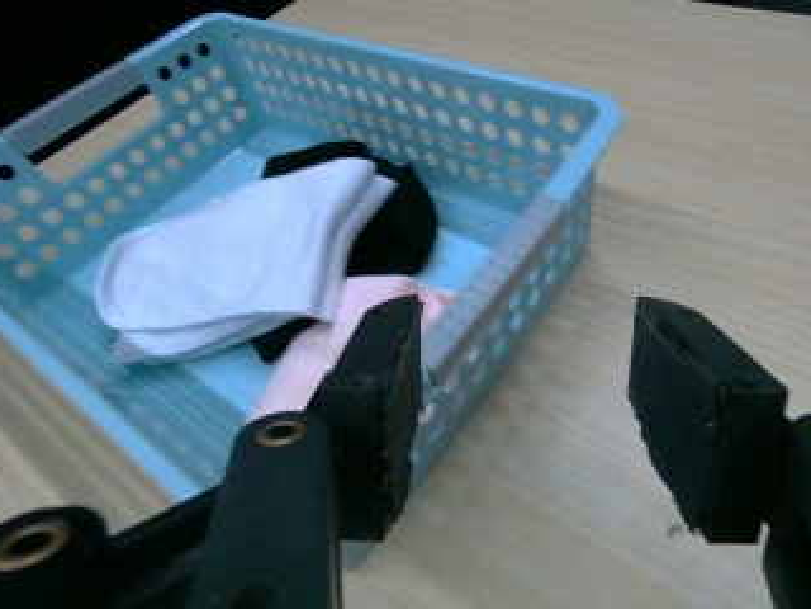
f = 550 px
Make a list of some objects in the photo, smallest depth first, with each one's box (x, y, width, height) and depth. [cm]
pink sock: [248, 274, 206, 147]; 24.8 cm
white sock: [96, 157, 299, 206]; 26.7 cm
black sock: [251, 140, 187, 223]; 28.6 cm

